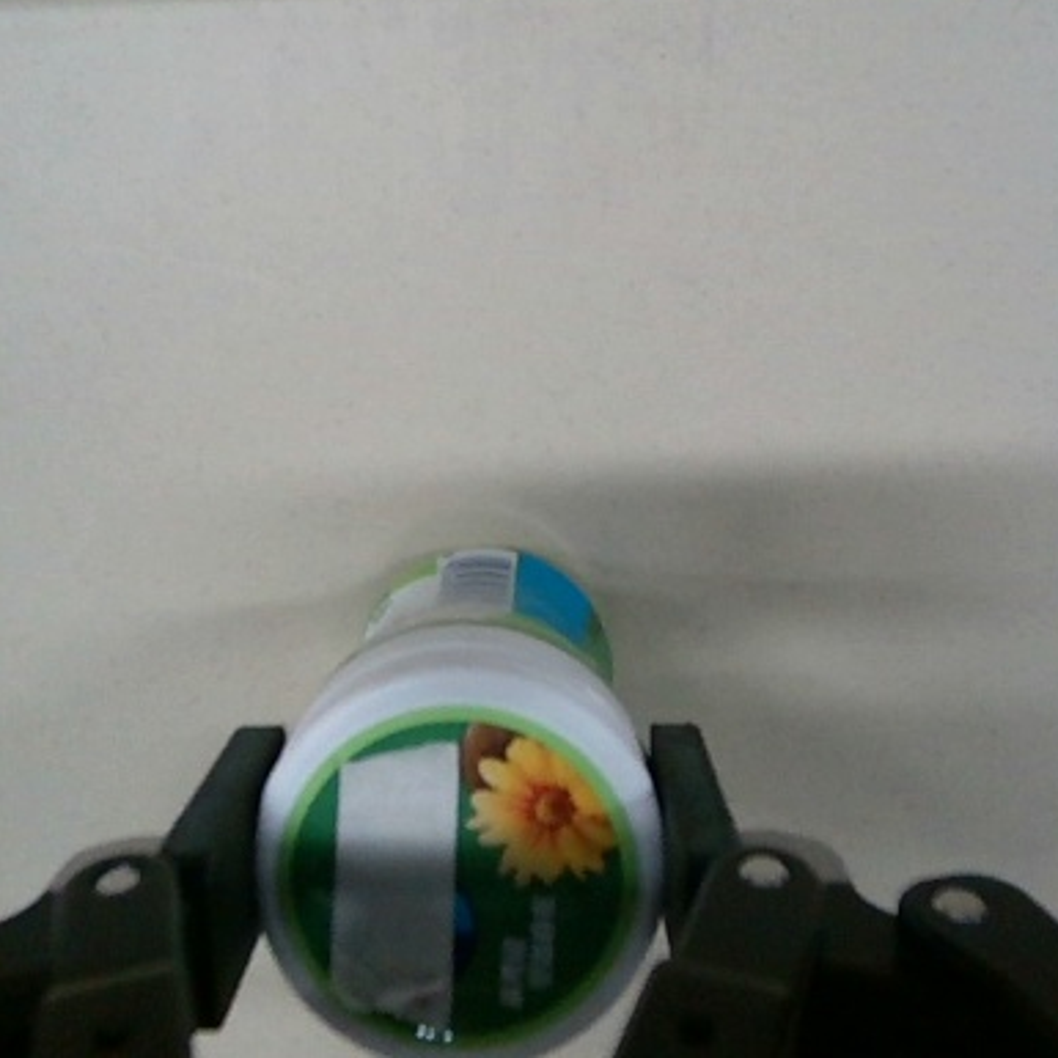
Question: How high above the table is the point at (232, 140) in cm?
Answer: approximately 0.0 cm

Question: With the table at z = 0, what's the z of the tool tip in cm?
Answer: approximately 6.3 cm

